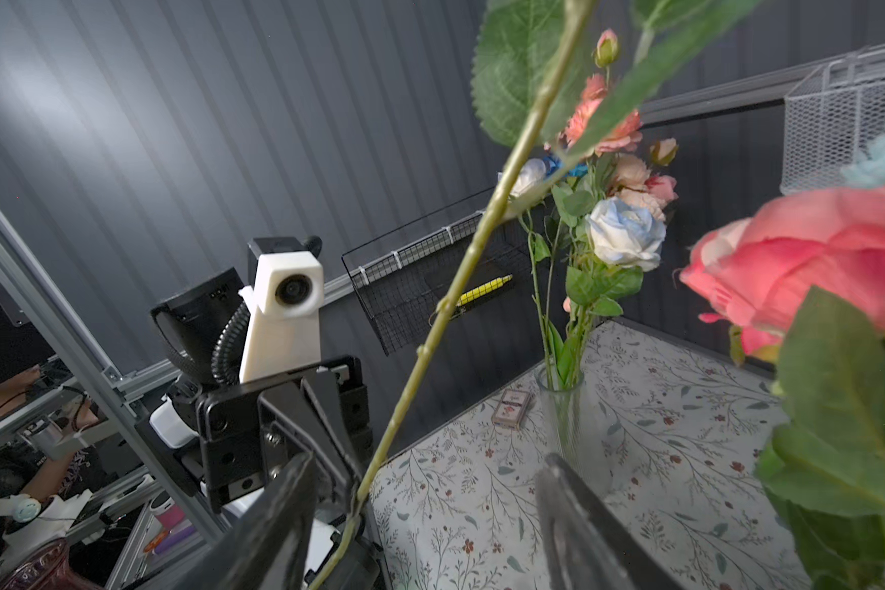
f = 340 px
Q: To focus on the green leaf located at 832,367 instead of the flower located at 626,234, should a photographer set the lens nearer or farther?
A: Nearer
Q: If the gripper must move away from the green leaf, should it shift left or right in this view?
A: Left
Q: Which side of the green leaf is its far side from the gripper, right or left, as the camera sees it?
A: Right
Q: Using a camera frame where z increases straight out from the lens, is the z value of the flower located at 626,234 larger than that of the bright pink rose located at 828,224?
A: Yes
